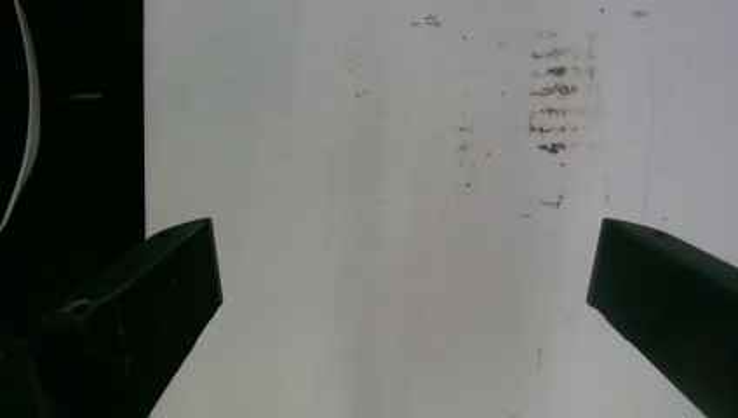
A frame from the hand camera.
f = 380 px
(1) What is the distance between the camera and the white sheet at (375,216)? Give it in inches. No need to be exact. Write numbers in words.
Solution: nine inches
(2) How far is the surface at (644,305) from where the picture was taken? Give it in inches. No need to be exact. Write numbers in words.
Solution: three inches
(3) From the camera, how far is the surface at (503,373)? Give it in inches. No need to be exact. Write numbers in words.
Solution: nine inches
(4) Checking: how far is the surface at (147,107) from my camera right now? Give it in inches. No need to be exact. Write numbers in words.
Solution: eight inches
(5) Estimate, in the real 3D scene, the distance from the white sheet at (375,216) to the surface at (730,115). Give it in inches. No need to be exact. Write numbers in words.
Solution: nine inches
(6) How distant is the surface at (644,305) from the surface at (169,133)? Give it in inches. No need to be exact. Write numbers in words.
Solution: nine inches
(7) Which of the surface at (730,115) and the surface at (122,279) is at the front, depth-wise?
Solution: the surface at (122,279)
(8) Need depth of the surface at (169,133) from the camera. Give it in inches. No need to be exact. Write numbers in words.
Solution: eight inches
